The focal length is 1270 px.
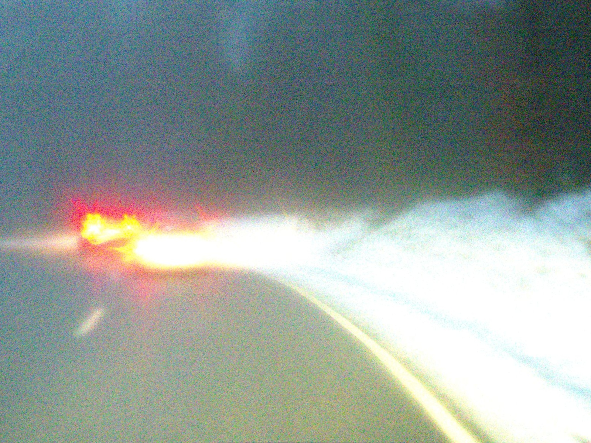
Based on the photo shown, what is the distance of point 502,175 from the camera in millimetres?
23739

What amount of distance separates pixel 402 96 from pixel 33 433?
28347 mm

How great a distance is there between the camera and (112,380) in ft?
35.3

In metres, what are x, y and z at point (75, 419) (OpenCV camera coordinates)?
(-1.54, 1.38, 8.84)

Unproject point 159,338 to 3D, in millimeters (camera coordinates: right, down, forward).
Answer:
(-1529, 1307, 14208)

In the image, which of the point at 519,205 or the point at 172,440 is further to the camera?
the point at 519,205

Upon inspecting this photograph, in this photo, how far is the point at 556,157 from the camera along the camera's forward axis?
73.8 ft

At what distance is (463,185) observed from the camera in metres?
29.5

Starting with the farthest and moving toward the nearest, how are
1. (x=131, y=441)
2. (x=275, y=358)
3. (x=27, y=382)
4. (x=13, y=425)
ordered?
(x=275, y=358)
(x=27, y=382)
(x=13, y=425)
(x=131, y=441)

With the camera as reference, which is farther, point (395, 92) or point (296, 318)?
point (395, 92)

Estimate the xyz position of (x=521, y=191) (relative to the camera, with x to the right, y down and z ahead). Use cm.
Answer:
(407, -53, 2285)

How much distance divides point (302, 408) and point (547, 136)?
14763 mm

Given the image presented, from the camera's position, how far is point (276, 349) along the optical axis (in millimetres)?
12978

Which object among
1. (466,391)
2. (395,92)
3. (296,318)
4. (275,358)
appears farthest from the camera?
(395,92)

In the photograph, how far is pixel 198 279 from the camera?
27.2m

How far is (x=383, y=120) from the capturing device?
37.2 metres

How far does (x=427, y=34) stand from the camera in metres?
36.2

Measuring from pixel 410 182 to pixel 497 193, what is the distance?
8.58 metres

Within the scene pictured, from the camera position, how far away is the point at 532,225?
2116cm

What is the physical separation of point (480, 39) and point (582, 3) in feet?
6.52

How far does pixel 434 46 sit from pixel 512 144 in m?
13.5

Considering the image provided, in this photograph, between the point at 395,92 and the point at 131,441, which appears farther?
the point at 395,92

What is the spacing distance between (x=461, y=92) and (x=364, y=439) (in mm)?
28183
